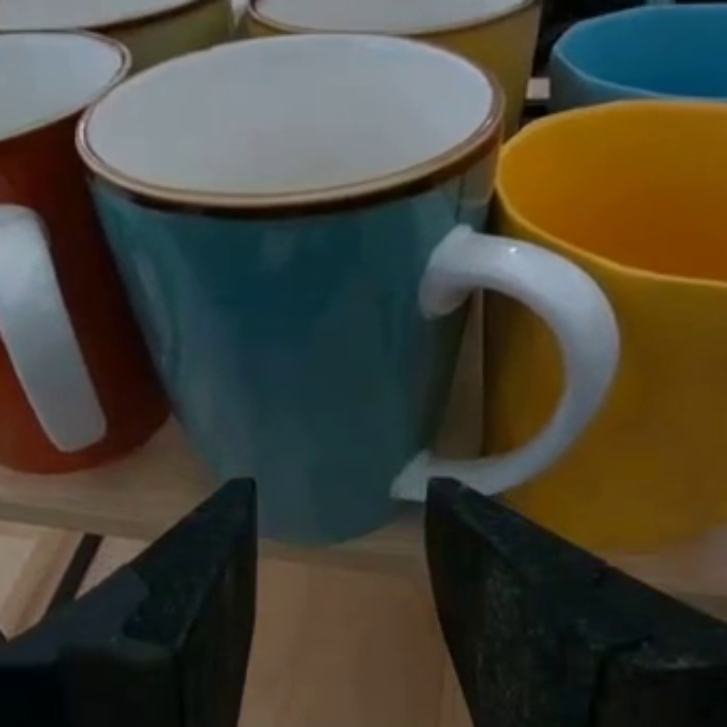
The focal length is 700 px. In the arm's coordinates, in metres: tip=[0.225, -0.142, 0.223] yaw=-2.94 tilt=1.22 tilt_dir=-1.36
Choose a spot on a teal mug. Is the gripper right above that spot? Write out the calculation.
Teal mug: at (282, 279)
Where the gripper would land: below the picture
Error right in the picture ≈ -0.011 m
Error up in the picture ≈ 0.044 m
Picture right, in the arm's axes = (cos(yaw), sin(yaw)) = (cos(-2.94), sin(-2.94)) = (-0.980, -0.200)
Picture up, in the arm's axes = (-sin(yaw), cos(yaw)) = (0.200, -0.980)
Move = error right × picture right + error up × picture up = -0.011 × (-0.980, -0.200) + 0.044 × (0.200, -0.980) = (0.020, -0.041) m
New position = tip + move = (0.225, -0.142) + (0.020, -0.041) = (0.245, -0.183) m
Length of the move = √(0.020² + (-0.041)²) = 0.046 m
Lined up (within 0.02 m)? 0.046 ≥ 0.02, so no
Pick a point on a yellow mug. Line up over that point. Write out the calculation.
Yellow mug: at (691, 320)
Where the gripper would land: below the picture
Error right in the picture ≈ 0.065 m
Error up in the picture ≈ 0.036 m
Picture right, in the arm's axes = (cos(yaw), sin(yaw)) = (cos(-2.94), sin(-2.94)) = (-0.980, -0.200)
Picture up, in the arm's axes = (-sin(yaw), cos(yaw)) = (0.200, -0.980)
Move = error right × picture right + error up × picture up = 0.065 × (-0.980, -0.200) + 0.036 × (0.200, -0.980) = (-0.057, -0.048) m
New position = tip + move = (0.225, -0.142) + (-0.057, -0.048) = (0.168, -0.190) m
Length of the move = √((-0.057)² + (-0.048)²) = 0.075 m
Lined up before the move (within 0.02 m)? 0.075 ≥ 0.02, so no
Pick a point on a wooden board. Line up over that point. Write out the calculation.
Wooden board: at (157, 490)
Where the gripper would land: below the picture
Error right in the picture ≈ -0.055 m
Error up in the picture ≈ 0.084 m
Picture right, in the arm's axes = (cos(yaw), sin(yaw)) = (cos(-2.94), sin(-2.94)) = (-0.980, -0.200)
Picture up, in the arm's axes = (-sin(yaw), cos(yaw)) = (0.200, -0.980)
Move = error right × picture right + error up × picture up = -0.055 × (-0.980, -0.200) + 0.084 × (0.200, -0.980) = (0.071, -0.071) m
New position = tip + move = (0.225, -0.142) + (0.071, -0.071) = (0.296, -0.213) m
Length of the move = √(0.071² + (-0.071)²) = 0.100 m
Lined up before the move (within 0.02 m)? 0.100 ≥ 0.02, so no
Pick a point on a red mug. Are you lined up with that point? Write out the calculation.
Red mug: at (3, 258)
Where the gripper would land: below the picture
Error right in the picture ≈ -0.072 m
Error up in the picture ≈ 0.060 m
Picture right, in the arm's axes = (cos(yaw), sin(yaw)) = (cos(-2.94), sin(-2.94)) = (-0.980, -0.200)
Picture up, in the arm's axes = (-sin(yaw), cos(yaw)) = (0.200, -0.980)
Move = error right × picture right + error up × picture up = -0.072 × (-0.980, -0.200) + 0.060 × (0.200, -0.980) = (0.083, -0.044) m
New position = tip + move = (0.225, -0.142) + (0.083, -0.044) = (0.308, -0.186) m
Length of the move = √(0.083² + (-0.044)²) = 0.094 m
Lined up (within 0.02 m)? 0.094 ≥ 0.02, so no
